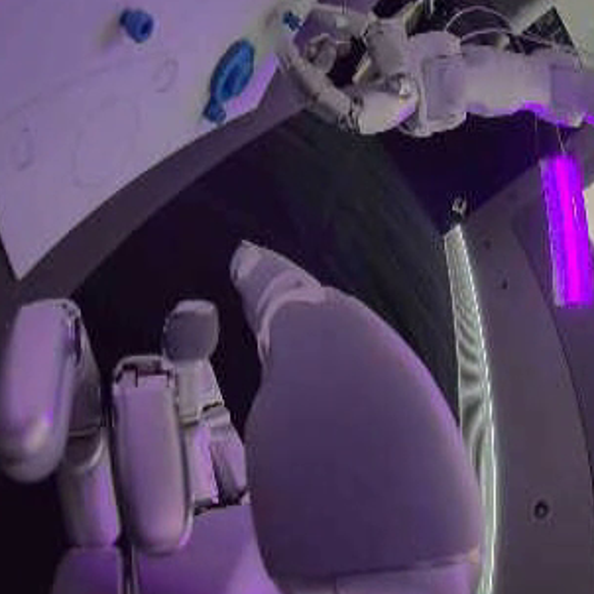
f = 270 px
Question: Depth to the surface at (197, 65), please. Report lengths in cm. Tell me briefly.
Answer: I'd estimate 19.4 centimetres.

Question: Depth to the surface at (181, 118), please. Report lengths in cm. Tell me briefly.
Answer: I'd estimate 23.7 centimetres.

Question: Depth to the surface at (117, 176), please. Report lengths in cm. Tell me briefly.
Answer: I'd estimate 19.4 centimetres.

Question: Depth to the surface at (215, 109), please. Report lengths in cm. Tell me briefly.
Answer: I'd estimate 26.1 centimetres.

